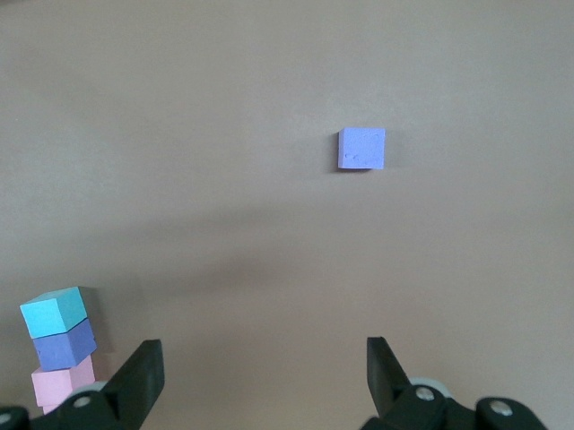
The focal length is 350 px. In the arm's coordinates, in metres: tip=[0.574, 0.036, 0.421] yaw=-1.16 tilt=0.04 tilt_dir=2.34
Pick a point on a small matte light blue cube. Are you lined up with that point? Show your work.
Small matte light blue cube: at (361, 145)
Spot straight below the gripper: (290, 218)
Gap right in the image ~ 0.107 m
Gap up in the image ~ 0.116 m
Image right, in the arm's axes = (cos(yaw), sin(yaw)) = (cos(-1.16), sin(-1.16)) = (0.399, -0.917)
Image up, in the arm's axes = (-sin(yaw), cos(yaw)) = (0.917, 0.399)
Move = gap right * image right + gap up * image up = 0.107 * (0.399, -0.917) + 0.116 * (0.917, 0.399) = (0.149, -0.052) m
Target = tip + move = (0.574, 0.036) + (0.149, -0.052) = (0.723, -0.016) m
Distance to move = sqrt(0.149**2 + (-0.052)**2) = 0.158 m
Lined up (within 0.02 m)? 0.158 >= 0.02, so no
